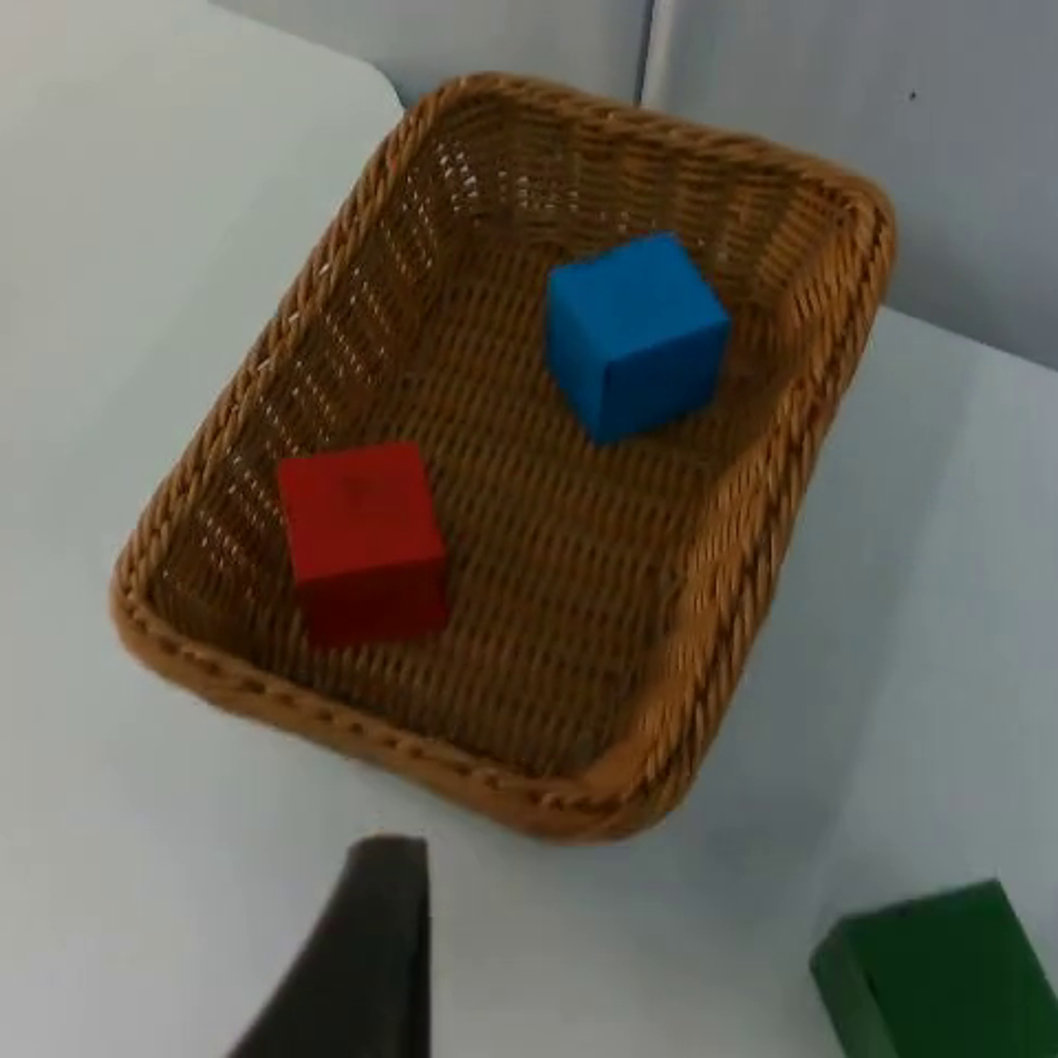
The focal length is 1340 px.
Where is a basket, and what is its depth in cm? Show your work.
Pixel: (245, 472)
Endpoints: (265, 327), (788, 544)
Span in the image = √((788 − 265)² + (544 − 327)²) = 566 px
Physical span ≈ 19.7 cm
Depth = focal length × physical span / span in the image = 1340 × 19.7 / 566 = 46.6 cm
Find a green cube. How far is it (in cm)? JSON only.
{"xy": [937, 979], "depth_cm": 37.3}
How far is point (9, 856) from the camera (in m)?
0.453
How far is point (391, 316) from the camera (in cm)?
53.3
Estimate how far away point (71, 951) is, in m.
0.436
